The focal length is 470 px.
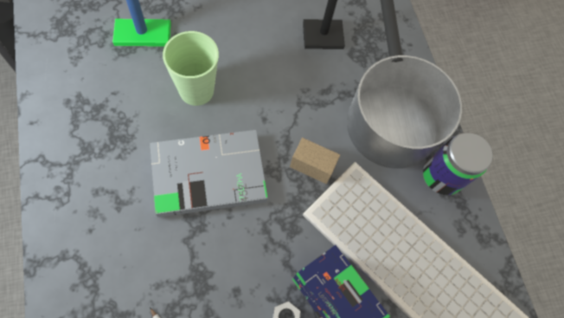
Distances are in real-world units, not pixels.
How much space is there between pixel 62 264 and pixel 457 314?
0.613 metres

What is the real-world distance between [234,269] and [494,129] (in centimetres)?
124.3

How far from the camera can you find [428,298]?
72.8 centimetres

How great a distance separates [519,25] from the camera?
5.972ft

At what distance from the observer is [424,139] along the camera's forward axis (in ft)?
2.771

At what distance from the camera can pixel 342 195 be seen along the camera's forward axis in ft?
2.552

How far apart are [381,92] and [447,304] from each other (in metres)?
0.382

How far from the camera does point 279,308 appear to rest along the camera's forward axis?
69.9 cm

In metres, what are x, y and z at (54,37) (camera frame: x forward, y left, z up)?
(0.862, 0.426, 0.227)

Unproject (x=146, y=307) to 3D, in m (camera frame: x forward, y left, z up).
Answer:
(0.701, 0.206, -0.225)

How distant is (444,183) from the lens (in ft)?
2.521

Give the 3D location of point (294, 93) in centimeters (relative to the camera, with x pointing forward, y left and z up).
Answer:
(86.2, -2.3, 12.1)

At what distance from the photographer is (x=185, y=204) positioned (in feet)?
2.441

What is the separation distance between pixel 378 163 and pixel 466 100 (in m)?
1.009

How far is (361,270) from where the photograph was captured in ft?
2.452

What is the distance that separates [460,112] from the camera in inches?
30.13

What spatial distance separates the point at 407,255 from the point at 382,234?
1.95 inches
